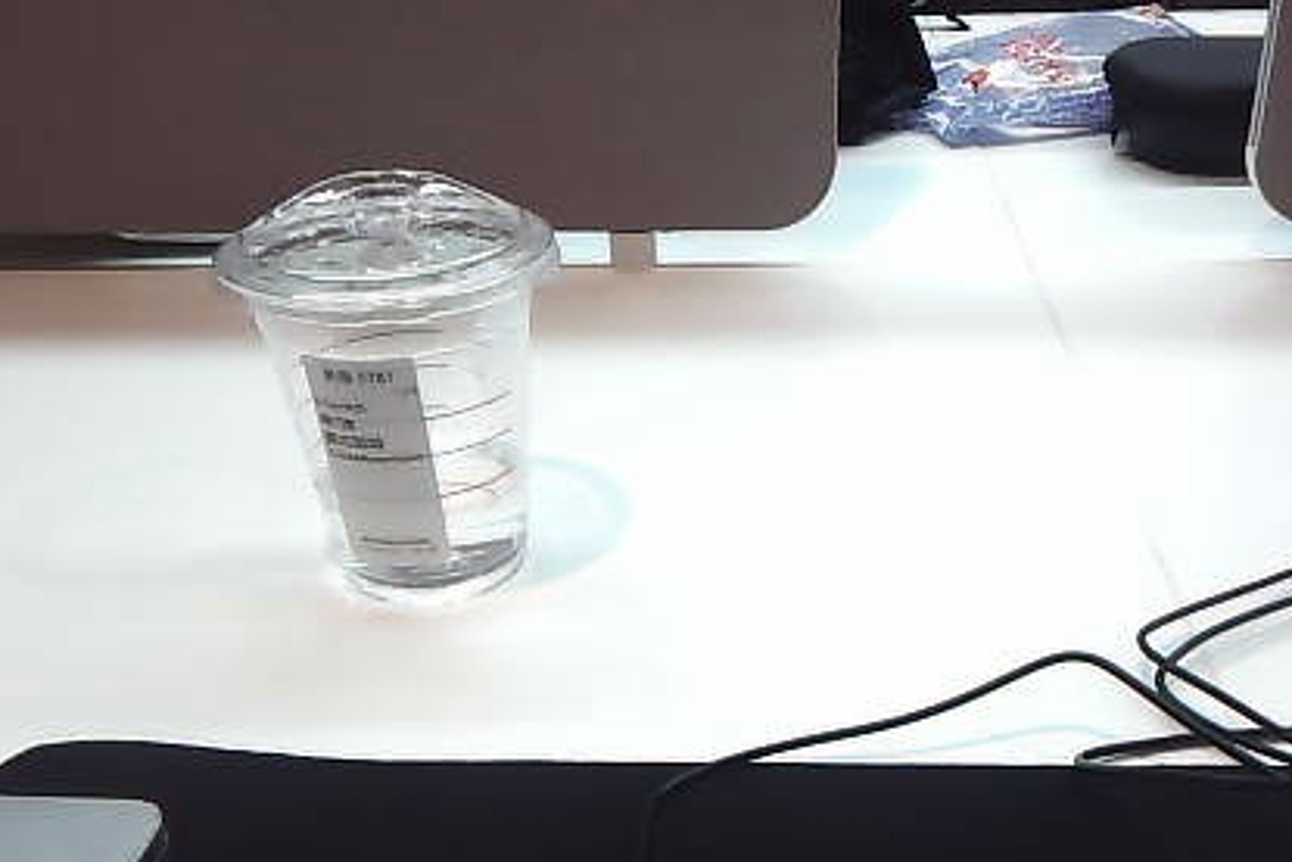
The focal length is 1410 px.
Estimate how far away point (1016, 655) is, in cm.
41.4
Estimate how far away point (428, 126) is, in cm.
67.4
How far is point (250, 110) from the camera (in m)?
0.672
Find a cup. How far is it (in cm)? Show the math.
Position in the image: (390, 278)
Opposite edges: (352, 175), (514, 570)
Size in the image = sqrt((514 - 352)^2 + (570 - 175)^2) = 427 px
Physical size ≈ 12.9 cm
Depth = focal length * physical size / size in the image = 1410 * 12.9 / 427 = 42.6 cm
